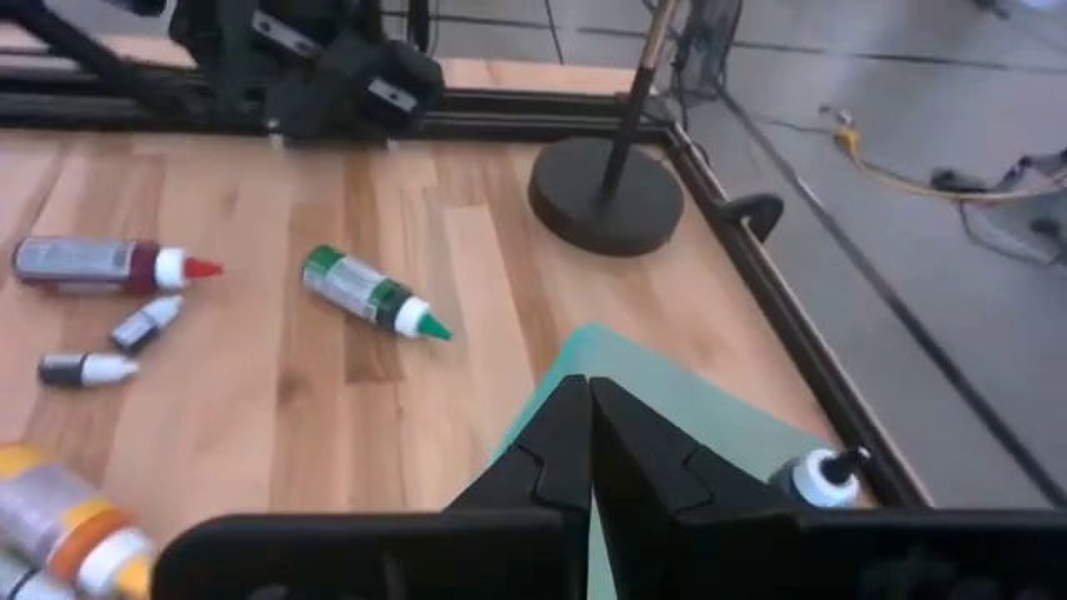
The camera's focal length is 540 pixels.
**Scanning the image from right to left, is the bottle at pixel (342,277) passed before the white cap at pixel (172,280)?**
yes

**Suppose the white cap at pixel (172,280) gets towed away from the bottle at pixel (342,277). Which side of the white cap at pixel (172,280) is at the back, right or left?**
right

